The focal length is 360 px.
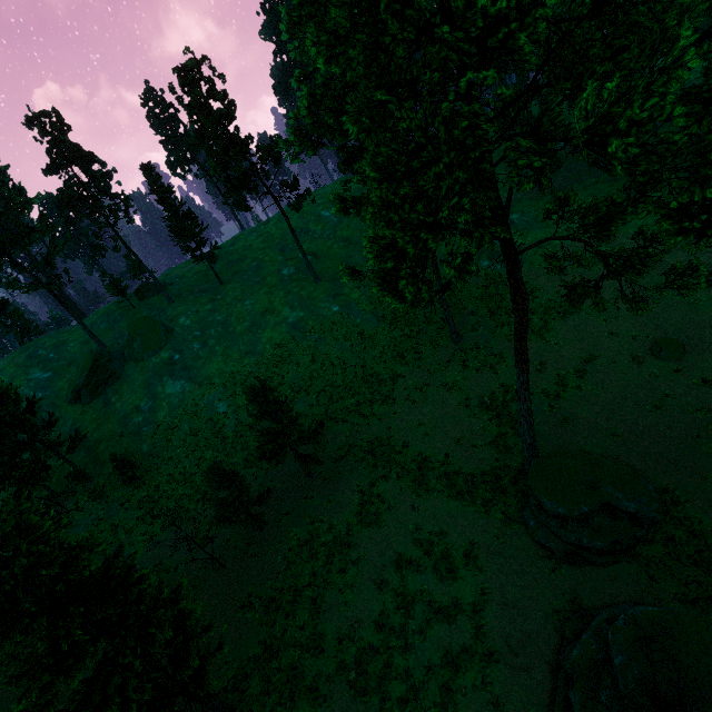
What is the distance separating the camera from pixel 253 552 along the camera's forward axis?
2202 cm

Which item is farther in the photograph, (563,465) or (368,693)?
(563,465)

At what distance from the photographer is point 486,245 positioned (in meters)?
9.50

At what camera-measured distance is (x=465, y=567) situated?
58.0ft

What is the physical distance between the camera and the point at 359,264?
1802 inches

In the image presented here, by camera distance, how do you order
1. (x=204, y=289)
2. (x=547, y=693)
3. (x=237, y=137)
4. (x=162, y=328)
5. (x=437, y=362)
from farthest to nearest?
(x=204, y=289) > (x=162, y=328) > (x=237, y=137) > (x=437, y=362) > (x=547, y=693)

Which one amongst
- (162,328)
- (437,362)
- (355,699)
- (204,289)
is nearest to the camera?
(355,699)

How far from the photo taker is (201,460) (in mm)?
30953

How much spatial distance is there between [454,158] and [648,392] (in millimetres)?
20558

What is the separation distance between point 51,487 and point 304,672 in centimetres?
3181

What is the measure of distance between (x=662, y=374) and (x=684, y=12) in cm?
1974

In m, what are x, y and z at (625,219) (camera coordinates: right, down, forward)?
(9.35, -4.73, 12.34)

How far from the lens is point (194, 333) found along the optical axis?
43.5 m

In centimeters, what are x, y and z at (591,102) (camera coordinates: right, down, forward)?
(376, -404, 568)

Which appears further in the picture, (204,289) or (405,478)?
(204,289)

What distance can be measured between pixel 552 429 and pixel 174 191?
48.4 metres

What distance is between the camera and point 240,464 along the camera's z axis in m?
29.5

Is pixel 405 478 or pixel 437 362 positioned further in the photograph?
pixel 437 362

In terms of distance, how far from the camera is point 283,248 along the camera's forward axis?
52625mm

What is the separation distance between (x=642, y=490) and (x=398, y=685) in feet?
46.6

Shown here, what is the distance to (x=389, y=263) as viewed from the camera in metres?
9.49

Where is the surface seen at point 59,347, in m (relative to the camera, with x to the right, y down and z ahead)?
(-41.09, -1.16, 49.34)

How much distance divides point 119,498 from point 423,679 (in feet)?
88.3
